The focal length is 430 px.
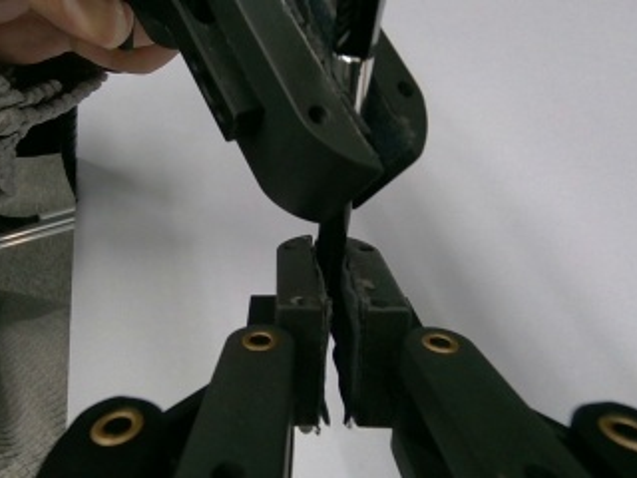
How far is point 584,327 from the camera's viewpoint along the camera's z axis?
19.9cm

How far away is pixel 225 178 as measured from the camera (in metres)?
0.277

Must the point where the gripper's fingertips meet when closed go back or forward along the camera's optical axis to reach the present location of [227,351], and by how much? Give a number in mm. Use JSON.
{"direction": "back", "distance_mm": 44}

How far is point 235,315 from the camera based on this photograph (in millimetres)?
215

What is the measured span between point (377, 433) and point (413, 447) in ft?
0.379

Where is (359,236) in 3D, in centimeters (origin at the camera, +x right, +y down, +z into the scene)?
(2.2, -0.2, 24.0)

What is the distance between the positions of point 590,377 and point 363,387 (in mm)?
150

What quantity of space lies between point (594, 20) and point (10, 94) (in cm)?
39.9

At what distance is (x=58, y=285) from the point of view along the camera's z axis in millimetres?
1019

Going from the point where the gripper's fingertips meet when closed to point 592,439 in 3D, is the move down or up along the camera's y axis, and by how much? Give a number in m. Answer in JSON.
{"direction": "down", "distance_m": 0.017}

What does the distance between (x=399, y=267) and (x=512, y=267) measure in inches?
2.13

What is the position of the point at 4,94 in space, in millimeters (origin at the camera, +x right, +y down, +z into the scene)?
(-150, -69, 193)

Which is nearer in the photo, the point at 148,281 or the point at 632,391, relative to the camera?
the point at 632,391

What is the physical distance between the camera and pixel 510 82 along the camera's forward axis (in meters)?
0.311

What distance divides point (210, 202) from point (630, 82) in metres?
0.283

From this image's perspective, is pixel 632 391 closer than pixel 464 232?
Yes

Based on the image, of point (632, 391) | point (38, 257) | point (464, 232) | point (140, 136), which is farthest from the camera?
point (38, 257)

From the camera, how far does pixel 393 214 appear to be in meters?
0.248

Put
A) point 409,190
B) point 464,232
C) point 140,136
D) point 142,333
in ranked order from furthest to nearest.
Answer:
point 140,136 > point 409,190 > point 464,232 > point 142,333

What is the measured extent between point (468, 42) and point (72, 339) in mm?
344

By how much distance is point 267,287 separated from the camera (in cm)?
22.3

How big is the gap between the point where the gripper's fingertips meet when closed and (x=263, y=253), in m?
0.128

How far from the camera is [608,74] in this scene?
0.307 meters

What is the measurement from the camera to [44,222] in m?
1.144

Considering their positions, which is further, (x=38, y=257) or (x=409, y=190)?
(x=38, y=257)

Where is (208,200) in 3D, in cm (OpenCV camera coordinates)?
(-7.0, -2.4, 26.7)

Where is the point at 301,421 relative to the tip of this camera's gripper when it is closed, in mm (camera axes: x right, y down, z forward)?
(-2, 26, -30)
